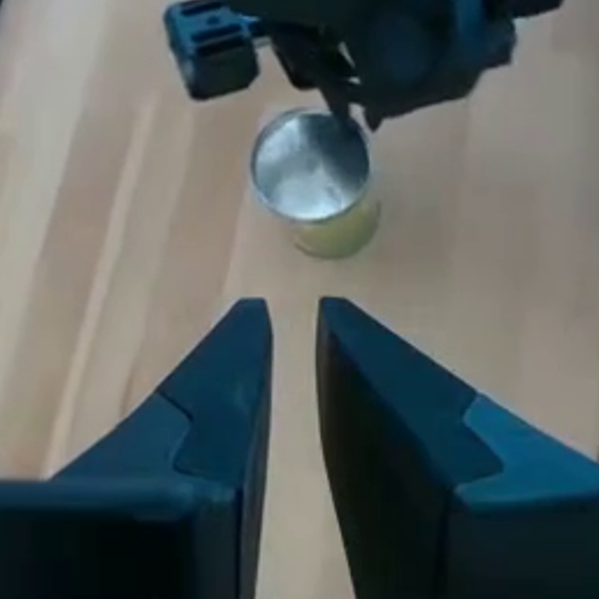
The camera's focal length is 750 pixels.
How wide should I open the fingers to get around the can located at x=312, y=149? Use cm. approximately 6.5 centimeters
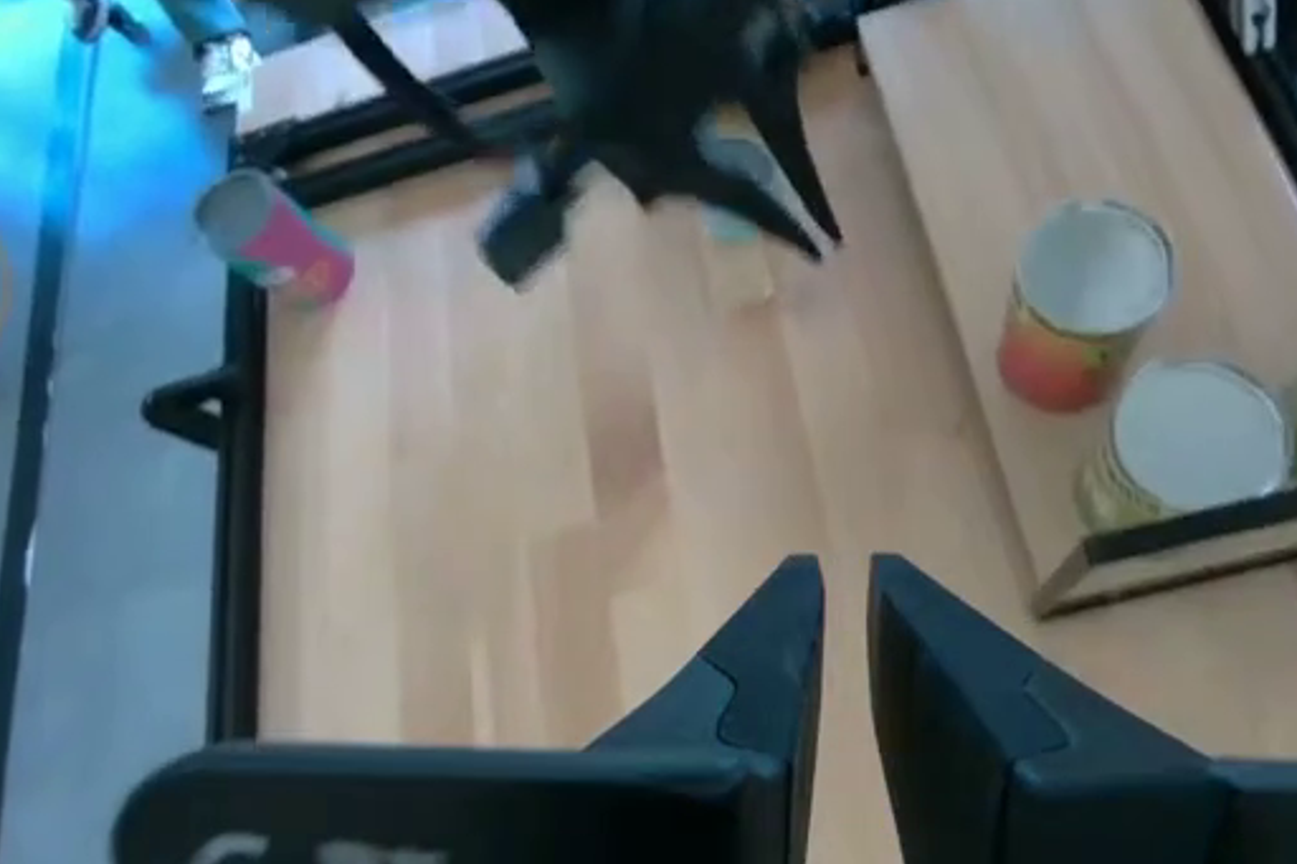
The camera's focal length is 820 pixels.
How wide should I open the fingers to get around the red-and-orange can located at x=1093, y=287? Use cm. approximately 6.2 centimeters
